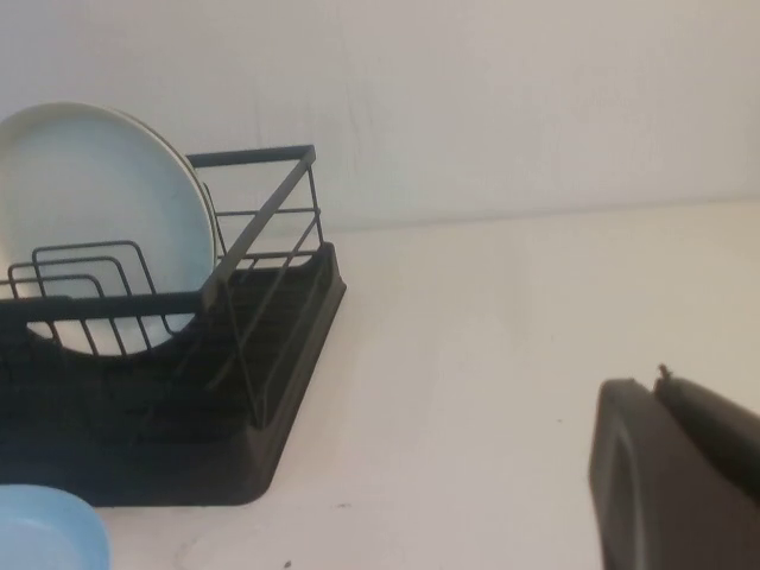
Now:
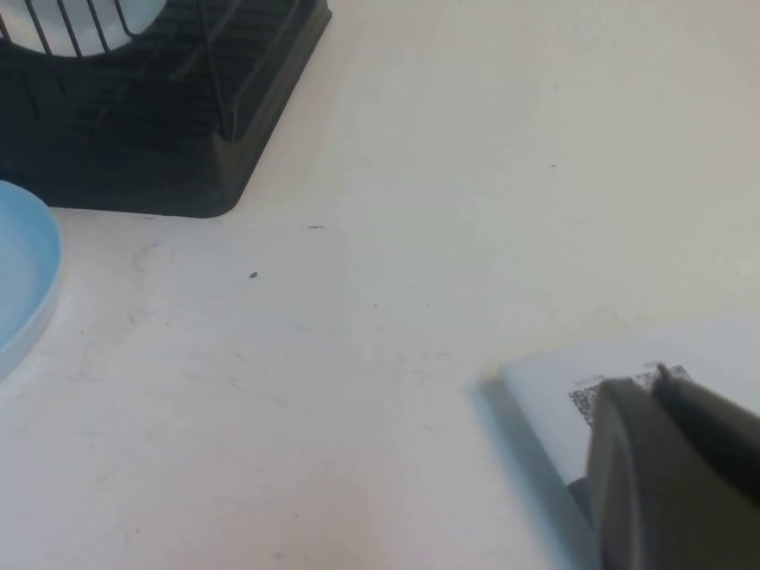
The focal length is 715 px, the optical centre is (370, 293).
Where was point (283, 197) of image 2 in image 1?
[312, 475]
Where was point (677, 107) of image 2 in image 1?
[671, 347]
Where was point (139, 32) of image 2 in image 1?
[180, 329]
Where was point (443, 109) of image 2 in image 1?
[454, 369]
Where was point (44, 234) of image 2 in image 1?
[91, 539]
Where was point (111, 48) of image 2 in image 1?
[153, 345]
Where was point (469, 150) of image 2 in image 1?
[483, 408]
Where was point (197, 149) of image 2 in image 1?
[231, 441]
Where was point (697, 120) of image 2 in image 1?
[693, 359]
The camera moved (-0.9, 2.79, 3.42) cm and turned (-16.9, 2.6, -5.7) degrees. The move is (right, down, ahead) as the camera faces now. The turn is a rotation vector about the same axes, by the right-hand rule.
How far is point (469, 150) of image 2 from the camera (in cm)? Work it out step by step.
In image 1: (483, 408)
Lens distortion: small
With the camera's turn undone = (483, 408) rotated by (16.9, -2.6, 5.7) degrees = (448, 205)
Shift in y = 205 - 150 = 55 px
Pixels from centre = 205 - 293 = -88 px
Depth = (focal length · move down - pixels from centre · move ahead) / shift = (715 · 2.79 - (-88) · 3.42) / 55 = (1994.85 - (-300.96)) / 55 = 2295.81 / 55 = 41.7 cm
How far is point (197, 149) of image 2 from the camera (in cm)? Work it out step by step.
In image 1: (231, 441)
Lens distortion: small
With the camera's turn undone = (231, 441) rotated by (16.9, -2.6, 5.7) degrees = (196, 212)
Shift in y = 212 - 149 = 63 px
Pixels from centre = 212 - 293 = -81 px
Depth = (focal length · move down - pixels from centre · move ahead) / shift = (715 · 2.79 - (-81) · 3.42) / 63 = (1994.85 - (-277.02)) / 63 = 2271.87 / 63 = 36.1 cm
